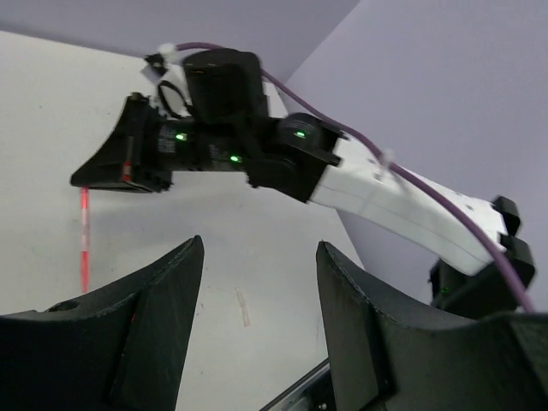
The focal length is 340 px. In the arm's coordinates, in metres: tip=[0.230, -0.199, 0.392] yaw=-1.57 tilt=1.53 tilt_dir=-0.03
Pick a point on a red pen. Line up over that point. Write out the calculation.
Red pen: pixel (84, 244)
Where the gripper would land: (69, 371)
Gap right in the picture ≈ -0.035 m (measured in the arm's xy plane; from this camera angle, the point appears right of the landing spot)
Gap up in the picture ≈ 0.158 m
Picture right, in the arm's axes = (cos(yaw), sin(yaw)) = (cos(-1.57), sin(-1.57)) = (0.001, -1.000)
Picture up, in the arm's axes = (-sin(yaw), cos(yaw)) = (1.000, 0.001)
Move = gap right * picture right + gap up * picture up = -0.035 * (0.001, -1.000) + 0.158 * (1.000, 0.001) = (0.158, 0.035) m
Target = tip + move = (0.230, -0.199) + (0.158, 0.035) = (0.388, -0.164) m
Distance to move = sqrt(0.158^2 + 0.035^2) = 0.162 m
Lined up to begin with (within 0.02 m)? 0.162 >= 0.02, so no
